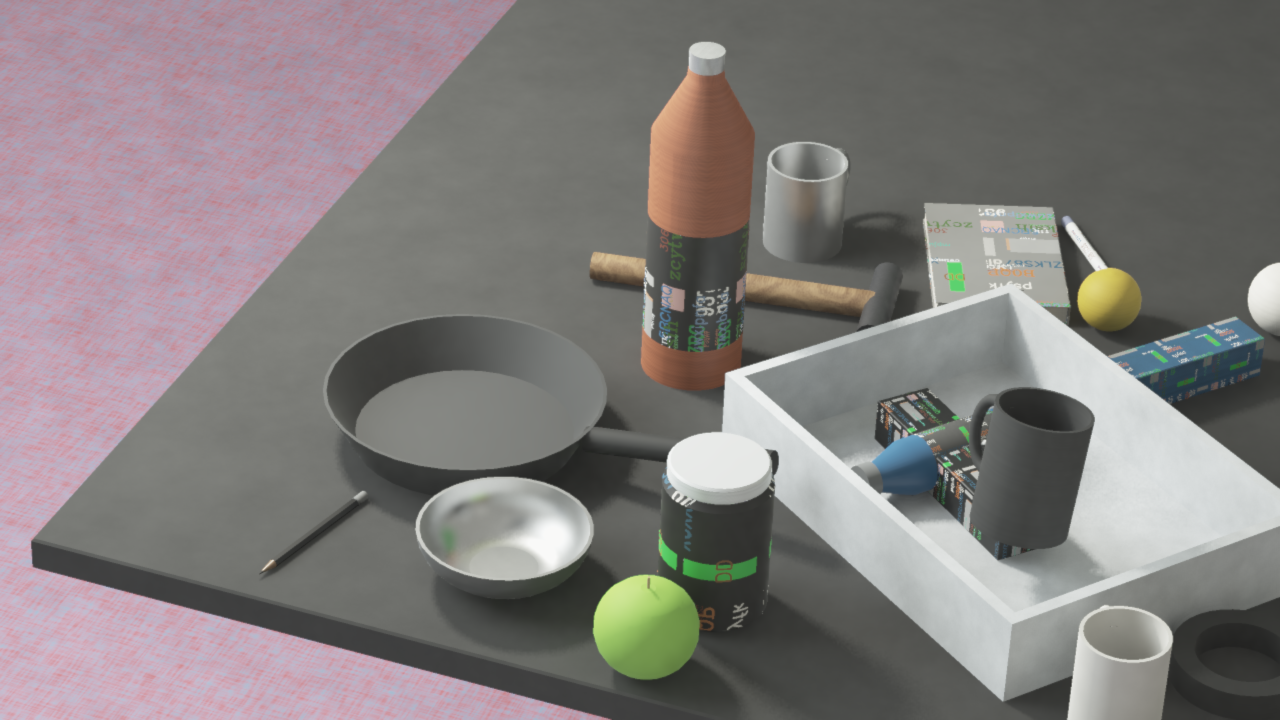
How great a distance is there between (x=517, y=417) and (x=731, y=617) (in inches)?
13.52

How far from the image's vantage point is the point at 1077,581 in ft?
9.715

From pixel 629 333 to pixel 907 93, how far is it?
0.540 meters

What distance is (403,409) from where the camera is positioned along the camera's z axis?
10.281 ft

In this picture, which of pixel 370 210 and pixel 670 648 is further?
pixel 370 210

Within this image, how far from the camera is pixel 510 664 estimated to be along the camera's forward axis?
284.8 centimetres

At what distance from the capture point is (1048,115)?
3.625 meters

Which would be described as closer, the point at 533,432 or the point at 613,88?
the point at 533,432

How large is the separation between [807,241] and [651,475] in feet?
1.251

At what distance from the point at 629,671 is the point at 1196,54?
123.1 cm

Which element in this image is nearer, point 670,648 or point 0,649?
point 670,648

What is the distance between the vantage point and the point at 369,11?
17.967 ft

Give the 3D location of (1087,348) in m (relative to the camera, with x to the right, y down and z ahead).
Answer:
(0.382, -0.010, 3.124)

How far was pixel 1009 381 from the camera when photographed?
10.525 feet

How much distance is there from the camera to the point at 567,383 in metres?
3.150

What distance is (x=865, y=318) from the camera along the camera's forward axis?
324.6 centimetres

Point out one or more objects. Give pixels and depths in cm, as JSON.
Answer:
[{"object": "box", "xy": [1196, 360], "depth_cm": 318.2}, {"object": "pen", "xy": [1083, 243], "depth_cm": 339.9}]

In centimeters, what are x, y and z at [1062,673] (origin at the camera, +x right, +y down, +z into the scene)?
(33.0, 24.5, 285.3)
